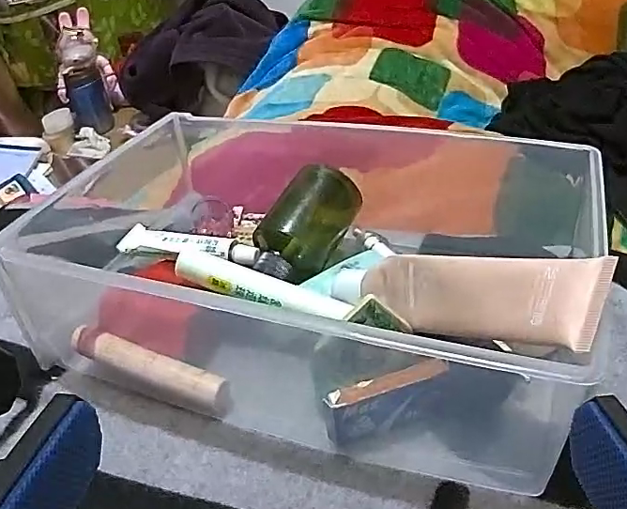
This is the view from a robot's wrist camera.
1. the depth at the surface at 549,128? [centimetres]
58.8 centimetres
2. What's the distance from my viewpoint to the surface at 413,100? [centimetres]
71.1 centimetres
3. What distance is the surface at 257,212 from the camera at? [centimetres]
36.6 centimetres
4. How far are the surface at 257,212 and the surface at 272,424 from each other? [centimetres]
17.0 centimetres
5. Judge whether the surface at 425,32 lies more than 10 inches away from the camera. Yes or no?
yes
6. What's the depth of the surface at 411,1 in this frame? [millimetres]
797 millimetres
